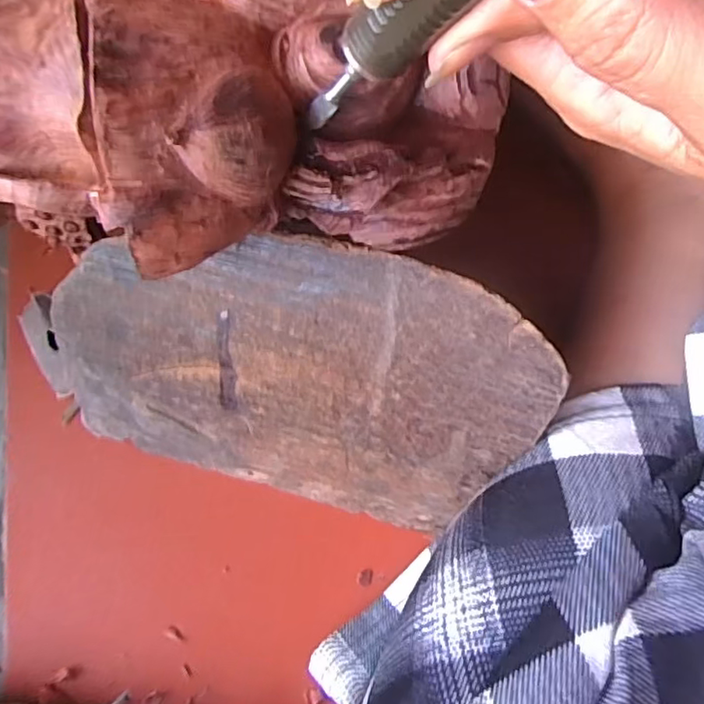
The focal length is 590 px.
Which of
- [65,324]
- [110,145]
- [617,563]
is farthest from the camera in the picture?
[65,324]

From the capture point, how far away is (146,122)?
131 millimetres

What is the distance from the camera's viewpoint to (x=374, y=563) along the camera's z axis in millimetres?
289

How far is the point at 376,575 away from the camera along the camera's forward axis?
11.31 inches

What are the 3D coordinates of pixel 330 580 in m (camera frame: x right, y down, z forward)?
(-0.011, 0.113, 0.291)

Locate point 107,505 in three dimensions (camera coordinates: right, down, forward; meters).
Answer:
(-0.124, 0.077, 0.298)

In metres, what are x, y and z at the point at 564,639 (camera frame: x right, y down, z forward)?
(0.060, 0.081, 0.165)

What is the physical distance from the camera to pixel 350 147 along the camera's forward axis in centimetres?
15.3

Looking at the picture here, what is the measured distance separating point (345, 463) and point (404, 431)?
0.036m

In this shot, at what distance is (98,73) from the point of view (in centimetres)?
12.7

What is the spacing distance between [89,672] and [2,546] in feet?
0.242

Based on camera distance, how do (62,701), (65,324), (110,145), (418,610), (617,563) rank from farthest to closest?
(62,701) > (65,324) > (418,610) > (617,563) > (110,145)

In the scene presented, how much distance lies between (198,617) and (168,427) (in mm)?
94

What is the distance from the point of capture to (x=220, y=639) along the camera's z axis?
0.914 ft

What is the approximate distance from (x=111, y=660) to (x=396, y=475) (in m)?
0.160

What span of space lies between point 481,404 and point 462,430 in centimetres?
1.5

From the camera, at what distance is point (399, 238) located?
194mm

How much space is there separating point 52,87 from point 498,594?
7.42 inches

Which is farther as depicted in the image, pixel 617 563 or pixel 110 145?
pixel 617 563

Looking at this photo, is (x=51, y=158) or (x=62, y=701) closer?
(x=51, y=158)

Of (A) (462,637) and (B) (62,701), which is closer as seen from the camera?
(A) (462,637)

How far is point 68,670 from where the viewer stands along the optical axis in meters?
0.271

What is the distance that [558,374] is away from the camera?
0.203m
